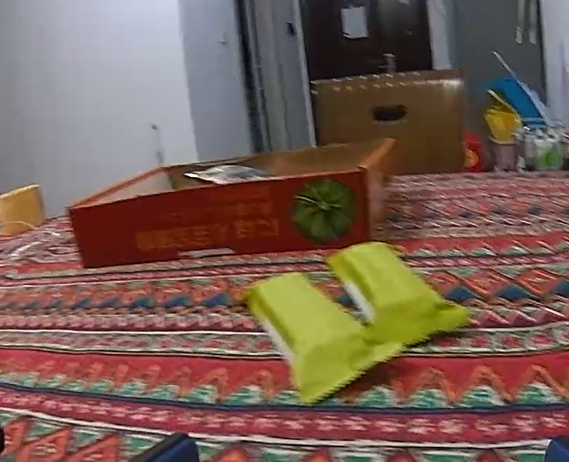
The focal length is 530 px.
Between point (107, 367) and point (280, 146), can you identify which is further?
point (280, 146)

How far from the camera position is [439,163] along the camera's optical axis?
1291 mm

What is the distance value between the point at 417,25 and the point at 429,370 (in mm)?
4819

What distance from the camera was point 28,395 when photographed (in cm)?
30.3

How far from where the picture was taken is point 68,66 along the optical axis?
3154mm

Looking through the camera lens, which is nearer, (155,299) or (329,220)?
(155,299)

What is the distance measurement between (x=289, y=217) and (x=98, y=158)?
3.08 m

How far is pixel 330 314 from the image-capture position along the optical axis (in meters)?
0.30

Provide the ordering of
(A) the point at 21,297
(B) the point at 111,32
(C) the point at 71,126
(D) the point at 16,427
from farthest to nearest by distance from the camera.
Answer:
(C) the point at 71,126
(B) the point at 111,32
(A) the point at 21,297
(D) the point at 16,427

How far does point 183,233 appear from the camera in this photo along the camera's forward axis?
1.692ft

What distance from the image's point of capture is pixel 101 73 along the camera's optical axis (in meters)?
3.10

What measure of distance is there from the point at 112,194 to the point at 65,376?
348 mm

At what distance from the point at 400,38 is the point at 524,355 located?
480.8cm

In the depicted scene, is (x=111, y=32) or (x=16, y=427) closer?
(x=16, y=427)

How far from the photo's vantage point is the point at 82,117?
322.6 centimetres

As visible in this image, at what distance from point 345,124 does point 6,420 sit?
1199 mm

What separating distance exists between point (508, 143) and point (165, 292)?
2442 millimetres

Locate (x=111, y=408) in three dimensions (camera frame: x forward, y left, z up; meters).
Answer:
(0.274, 0.099, -0.094)

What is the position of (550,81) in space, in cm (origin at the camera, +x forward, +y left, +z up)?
(258.9, -141.4, 87.8)

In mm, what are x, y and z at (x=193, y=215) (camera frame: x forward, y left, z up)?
(506, 87, 16)

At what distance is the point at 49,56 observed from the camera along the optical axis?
317.9cm

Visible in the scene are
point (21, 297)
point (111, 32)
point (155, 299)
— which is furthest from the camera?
point (111, 32)

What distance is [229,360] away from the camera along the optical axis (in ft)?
1.00
